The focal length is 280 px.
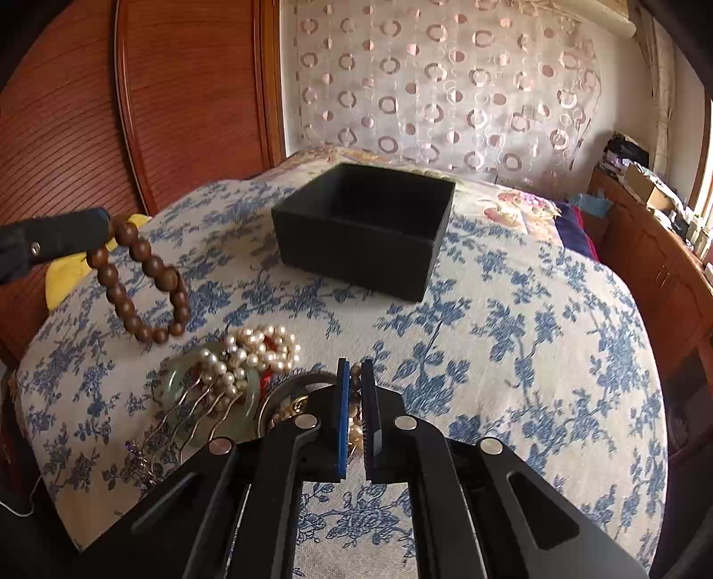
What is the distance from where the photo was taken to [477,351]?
6.97 inches

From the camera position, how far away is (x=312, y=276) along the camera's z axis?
0.231 m

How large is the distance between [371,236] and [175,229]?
289mm

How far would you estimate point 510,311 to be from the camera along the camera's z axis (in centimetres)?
20.2

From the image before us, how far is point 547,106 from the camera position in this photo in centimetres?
115.4

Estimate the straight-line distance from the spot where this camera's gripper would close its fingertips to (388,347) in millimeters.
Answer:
57

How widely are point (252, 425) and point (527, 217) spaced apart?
1193 mm

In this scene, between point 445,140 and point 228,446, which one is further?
point 445,140

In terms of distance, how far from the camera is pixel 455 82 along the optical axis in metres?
1.339

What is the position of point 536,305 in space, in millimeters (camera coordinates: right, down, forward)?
(161, 4, 206)

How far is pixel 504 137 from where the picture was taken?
1478 millimetres

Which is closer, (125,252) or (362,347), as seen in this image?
(362,347)

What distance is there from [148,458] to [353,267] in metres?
0.204

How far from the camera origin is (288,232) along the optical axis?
21.1 cm

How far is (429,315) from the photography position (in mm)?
201

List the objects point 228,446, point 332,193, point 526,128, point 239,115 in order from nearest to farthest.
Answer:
point 228,446
point 332,193
point 239,115
point 526,128

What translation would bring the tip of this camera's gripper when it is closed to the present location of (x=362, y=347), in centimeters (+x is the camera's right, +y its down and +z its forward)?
(0.4, -0.6, 5.2)

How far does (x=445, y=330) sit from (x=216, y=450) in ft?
0.547

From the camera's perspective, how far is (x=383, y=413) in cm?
8.7

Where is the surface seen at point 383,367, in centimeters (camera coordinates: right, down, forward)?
(1.8, 4.3, 17.1)

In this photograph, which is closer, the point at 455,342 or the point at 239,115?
the point at 455,342

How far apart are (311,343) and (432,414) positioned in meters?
0.092

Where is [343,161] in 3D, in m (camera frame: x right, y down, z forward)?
(-0.058, -0.697, 1.250)

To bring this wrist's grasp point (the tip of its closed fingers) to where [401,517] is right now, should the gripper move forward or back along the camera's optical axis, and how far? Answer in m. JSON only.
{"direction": "back", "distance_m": 0.024}

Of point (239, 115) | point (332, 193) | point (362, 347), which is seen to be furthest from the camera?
point (239, 115)

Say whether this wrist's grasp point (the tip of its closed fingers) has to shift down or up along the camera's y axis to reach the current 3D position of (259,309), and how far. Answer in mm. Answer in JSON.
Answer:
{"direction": "up", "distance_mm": 30}

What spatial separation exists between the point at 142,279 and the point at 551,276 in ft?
1.443
